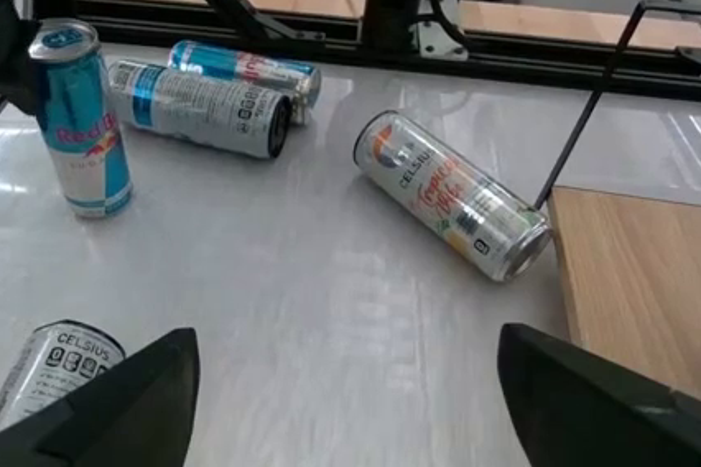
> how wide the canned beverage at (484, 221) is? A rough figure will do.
5 centimetres
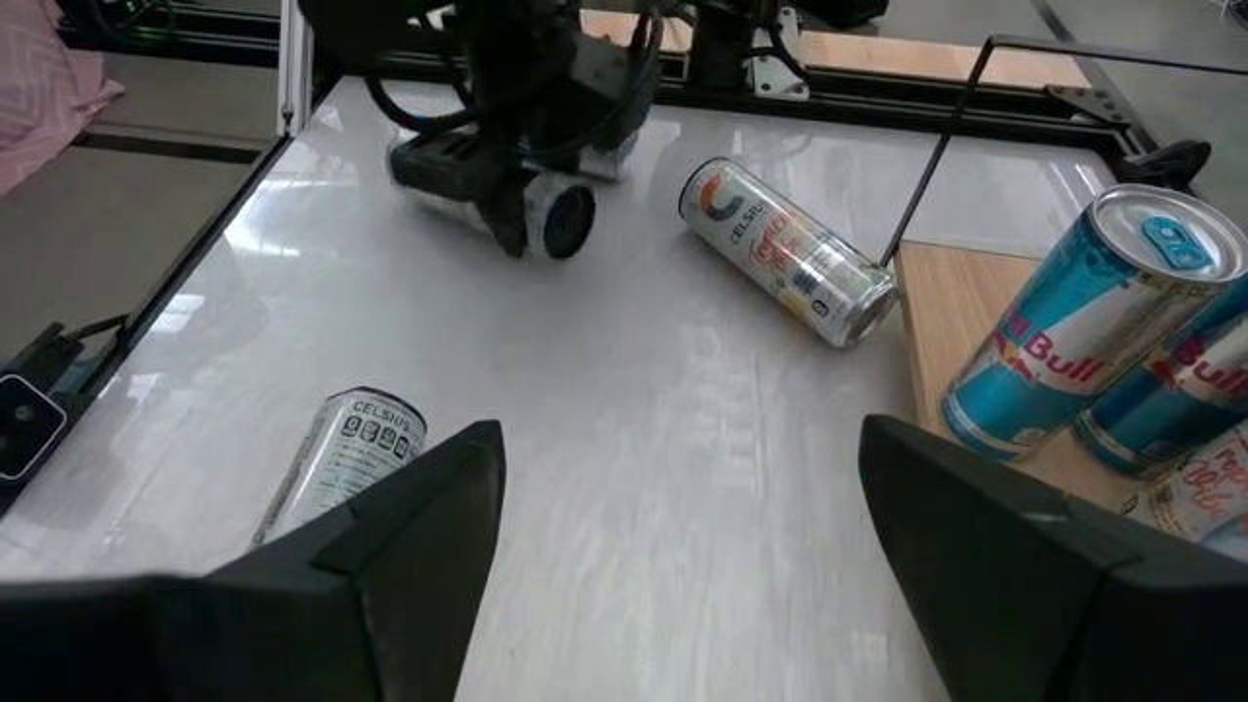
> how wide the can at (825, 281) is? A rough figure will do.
5 centimetres
